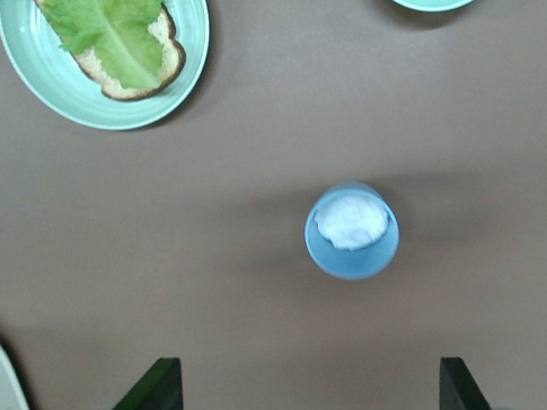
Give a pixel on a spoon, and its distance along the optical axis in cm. not in frame
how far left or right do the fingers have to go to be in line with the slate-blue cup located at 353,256 right 2.4 cm
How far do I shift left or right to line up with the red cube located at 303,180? red cube not found
